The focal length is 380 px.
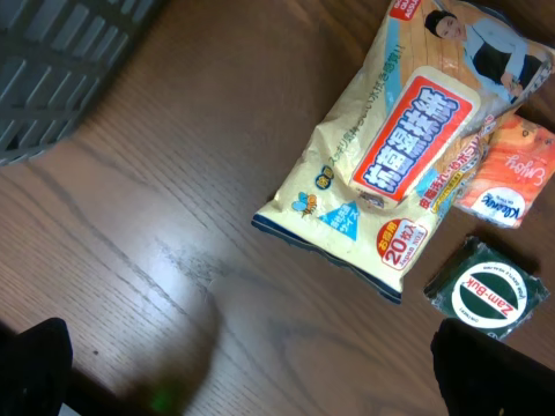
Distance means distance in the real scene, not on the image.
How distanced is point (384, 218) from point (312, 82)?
0.12 metres

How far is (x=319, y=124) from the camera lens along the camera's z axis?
28.2 cm

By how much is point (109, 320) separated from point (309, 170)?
0.762ft

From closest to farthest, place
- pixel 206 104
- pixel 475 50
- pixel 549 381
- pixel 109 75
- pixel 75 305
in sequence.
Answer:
pixel 549 381 < pixel 475 50 < pixel 109 75 < pixel 206 104 < pixel 75 305

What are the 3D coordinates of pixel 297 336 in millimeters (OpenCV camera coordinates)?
(18, 116, 338)

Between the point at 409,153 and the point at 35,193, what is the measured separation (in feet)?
1.03

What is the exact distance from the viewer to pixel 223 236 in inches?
12.73

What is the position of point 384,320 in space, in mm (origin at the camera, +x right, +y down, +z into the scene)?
(92, 98, 334)

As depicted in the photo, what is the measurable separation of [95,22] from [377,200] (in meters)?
0.22

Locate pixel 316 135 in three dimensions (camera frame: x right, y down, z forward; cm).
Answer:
(2.8, -5.3, 27.9)

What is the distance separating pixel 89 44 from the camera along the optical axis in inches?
8.38

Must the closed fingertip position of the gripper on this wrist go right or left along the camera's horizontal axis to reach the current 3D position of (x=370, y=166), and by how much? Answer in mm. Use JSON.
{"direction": "right", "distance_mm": 76}

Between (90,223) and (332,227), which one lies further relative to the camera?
(90,223)

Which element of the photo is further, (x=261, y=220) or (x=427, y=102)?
(x=261, y=220)

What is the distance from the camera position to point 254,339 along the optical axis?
33.9 centimetres

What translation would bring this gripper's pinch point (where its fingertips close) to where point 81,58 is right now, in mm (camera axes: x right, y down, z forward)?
(-109, -124, 121)

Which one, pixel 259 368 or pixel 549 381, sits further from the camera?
pixel 259 368

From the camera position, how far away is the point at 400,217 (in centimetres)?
28.7

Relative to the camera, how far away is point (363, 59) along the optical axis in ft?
0.98

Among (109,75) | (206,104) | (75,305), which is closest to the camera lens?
(109,75)

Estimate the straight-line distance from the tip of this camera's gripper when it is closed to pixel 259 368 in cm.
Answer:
27.5

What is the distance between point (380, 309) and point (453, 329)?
0.842ft

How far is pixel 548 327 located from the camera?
0.33m

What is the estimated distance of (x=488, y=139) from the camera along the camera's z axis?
10.77 inches

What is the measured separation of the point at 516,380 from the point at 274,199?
226mm

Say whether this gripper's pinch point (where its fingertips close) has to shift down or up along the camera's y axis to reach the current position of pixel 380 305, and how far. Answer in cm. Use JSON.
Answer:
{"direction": "down", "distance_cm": 5.1}

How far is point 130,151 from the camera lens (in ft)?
1.02
